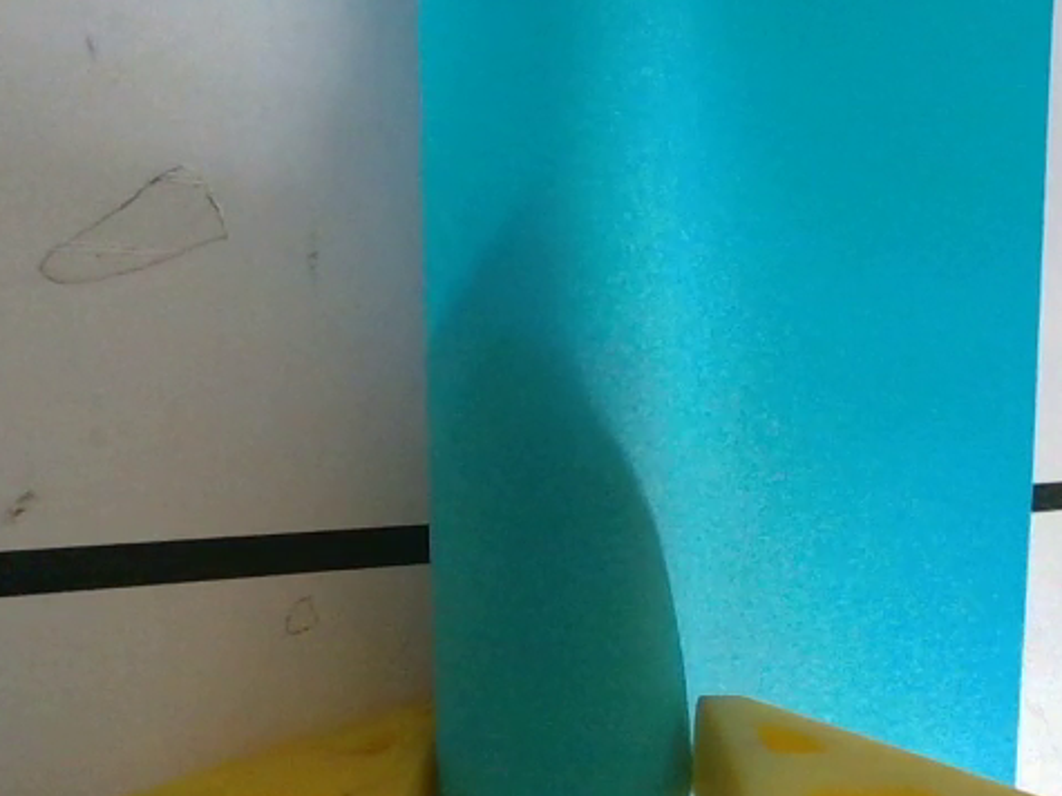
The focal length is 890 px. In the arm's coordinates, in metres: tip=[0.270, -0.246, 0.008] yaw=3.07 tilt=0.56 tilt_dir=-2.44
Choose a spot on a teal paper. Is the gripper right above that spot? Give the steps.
Teal paper: at (736, 112)
Spot straight below the gripper: (570, 736)
Gap right in the picture ≈ 0.020 m
Gap up in the picture ≈ 0.067 m
Picture right, in the arm's axes = (cos(yaw), sin(yaw)) = (cos(3.07), sin(3.07)) = (-0.997, 0.072)
Picture up, in the arm's axes = (-sin(yaw), cos(yaw)) = (-0.072, -0.997)
Move = gap right · picture right + gap up · picture up = 0.020 · (-0.997, 0.072) + 0.067 · (-0.072, -0.997) = (-0.025, -0.065) m
New position = tip + move = (0.270, -0.246) + (-0.025, -0.065) = (0.245, -0.311) m
Distance to move = √((-0.025)² + (-0.065)²) = 0.070 m
Lined up (within 0.02 m)? 0.070 ≥ 0.02, so no
